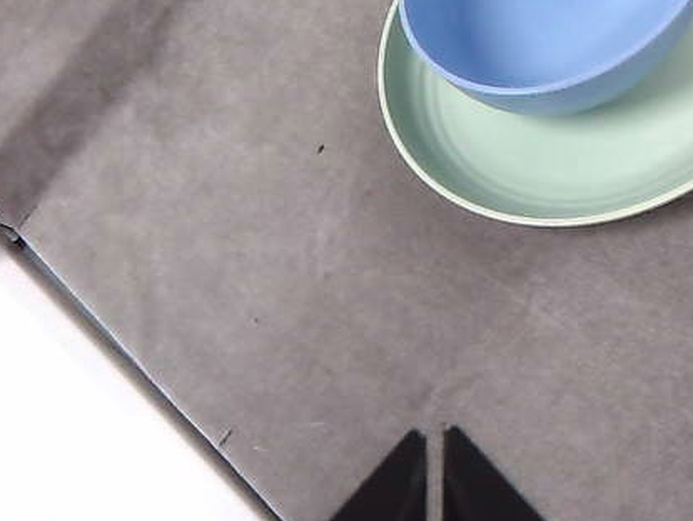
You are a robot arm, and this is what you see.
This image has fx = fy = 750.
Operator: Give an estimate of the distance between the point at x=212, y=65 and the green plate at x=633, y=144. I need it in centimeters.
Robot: 26.4 centimeters.
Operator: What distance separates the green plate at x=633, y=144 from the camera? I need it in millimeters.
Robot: 324 millimeters.
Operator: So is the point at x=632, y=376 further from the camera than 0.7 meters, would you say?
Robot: No.
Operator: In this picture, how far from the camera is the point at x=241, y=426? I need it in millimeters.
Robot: 376 millimeters.
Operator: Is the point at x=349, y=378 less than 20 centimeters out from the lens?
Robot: No.
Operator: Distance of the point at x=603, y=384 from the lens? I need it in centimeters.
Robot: 29.9 centimeters.
